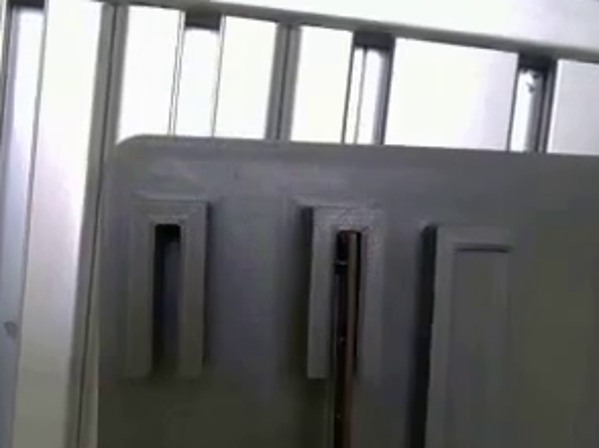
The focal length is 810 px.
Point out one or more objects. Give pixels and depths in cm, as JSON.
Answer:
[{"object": "matching slot block", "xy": [170, 292], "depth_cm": 17.1}, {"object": "flat grey plastic fixture plate", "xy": [540, 210], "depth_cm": 18.3}, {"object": "narrow raised slot block", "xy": [341, 241], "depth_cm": 16.6}]

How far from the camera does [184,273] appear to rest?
0.17m

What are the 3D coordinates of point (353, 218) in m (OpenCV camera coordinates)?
(0.011, -0.001, 0.167)

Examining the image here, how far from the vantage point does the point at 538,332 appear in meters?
0.18

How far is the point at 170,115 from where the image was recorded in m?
0.18

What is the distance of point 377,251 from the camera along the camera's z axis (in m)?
0.17

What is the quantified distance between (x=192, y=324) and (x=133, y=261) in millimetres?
19

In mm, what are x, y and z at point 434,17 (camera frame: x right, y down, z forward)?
(31, -47, 191)

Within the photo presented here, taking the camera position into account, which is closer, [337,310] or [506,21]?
[337,310]

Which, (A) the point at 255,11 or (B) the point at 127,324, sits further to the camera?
(A) the point at 255,11

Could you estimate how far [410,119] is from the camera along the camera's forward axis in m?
0.19

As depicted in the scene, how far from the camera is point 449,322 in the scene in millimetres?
175

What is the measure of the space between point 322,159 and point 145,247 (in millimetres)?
44

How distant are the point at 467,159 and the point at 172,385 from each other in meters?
0.08

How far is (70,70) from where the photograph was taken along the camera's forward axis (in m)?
0.18

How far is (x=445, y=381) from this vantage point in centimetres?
17.4

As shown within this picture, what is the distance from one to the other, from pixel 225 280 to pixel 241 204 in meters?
0.02
